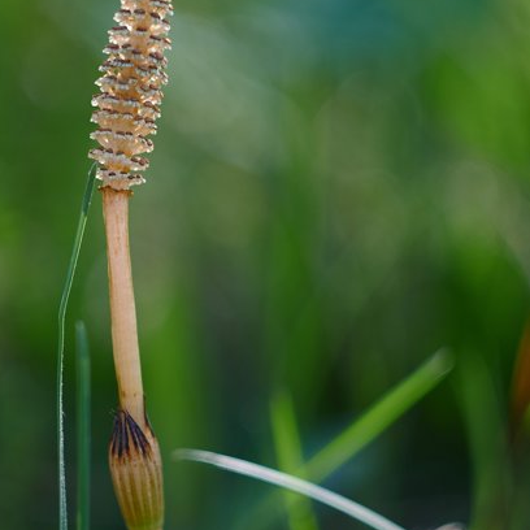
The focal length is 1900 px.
Along its longest axis, how long is the pale tan stem at pixel <124, 304>? (Unit: centimetres) A rough figure will do. Spell it out. Answer: three centimetres
